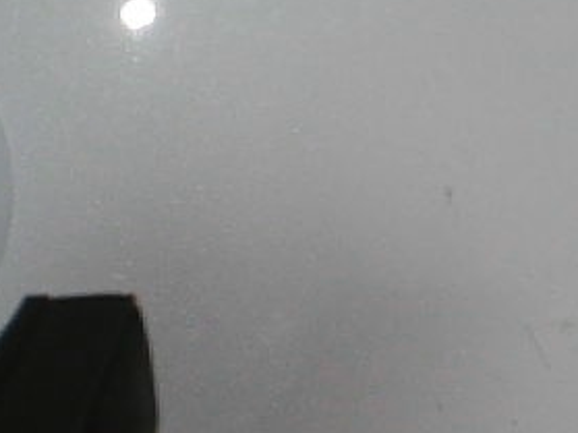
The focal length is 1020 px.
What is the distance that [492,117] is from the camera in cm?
38.1

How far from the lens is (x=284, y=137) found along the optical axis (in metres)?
0.39

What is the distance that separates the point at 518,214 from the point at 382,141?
0.188 feet

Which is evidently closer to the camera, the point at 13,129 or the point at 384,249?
the point at 384,249

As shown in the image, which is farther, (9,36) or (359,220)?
(9,36)

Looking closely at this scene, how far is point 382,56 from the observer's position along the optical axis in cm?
39.3

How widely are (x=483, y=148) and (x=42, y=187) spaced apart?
164mm

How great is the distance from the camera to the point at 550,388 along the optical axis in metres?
0.35

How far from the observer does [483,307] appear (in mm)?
359

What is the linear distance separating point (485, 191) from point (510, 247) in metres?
0.02

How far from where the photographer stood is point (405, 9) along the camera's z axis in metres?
0.40

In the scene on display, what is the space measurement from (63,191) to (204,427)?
0.10 meters

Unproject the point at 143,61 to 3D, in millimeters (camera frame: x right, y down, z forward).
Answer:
(-57, -61, 400)

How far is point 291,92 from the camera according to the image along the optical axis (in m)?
0.39

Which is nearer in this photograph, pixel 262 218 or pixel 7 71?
pixel 262 218

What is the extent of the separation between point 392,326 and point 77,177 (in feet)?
0.42

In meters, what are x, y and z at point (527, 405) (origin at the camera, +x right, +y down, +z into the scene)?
(0.080, 0.063, 0.348)

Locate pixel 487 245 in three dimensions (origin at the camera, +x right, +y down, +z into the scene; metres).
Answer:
(0.071, 0.011, 0.366)

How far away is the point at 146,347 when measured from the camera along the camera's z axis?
4.49 inches

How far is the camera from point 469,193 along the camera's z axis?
14.66 inches

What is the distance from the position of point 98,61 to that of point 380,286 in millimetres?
142
